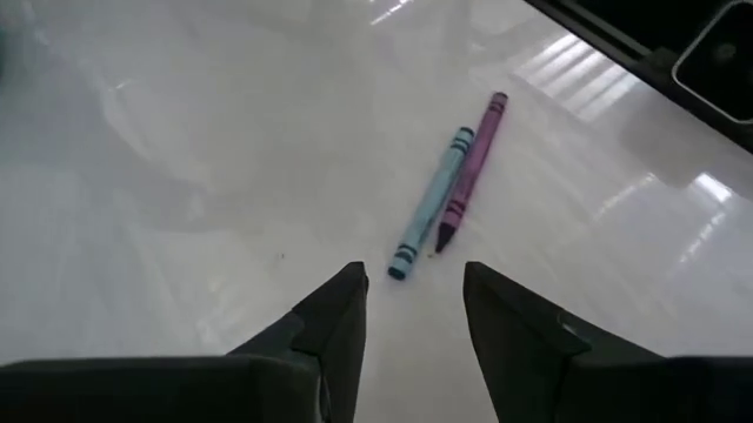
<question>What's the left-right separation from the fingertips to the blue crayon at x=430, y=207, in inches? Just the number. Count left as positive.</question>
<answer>-0.5</answer>
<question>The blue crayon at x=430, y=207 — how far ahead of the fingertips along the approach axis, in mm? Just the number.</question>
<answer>69</answer>
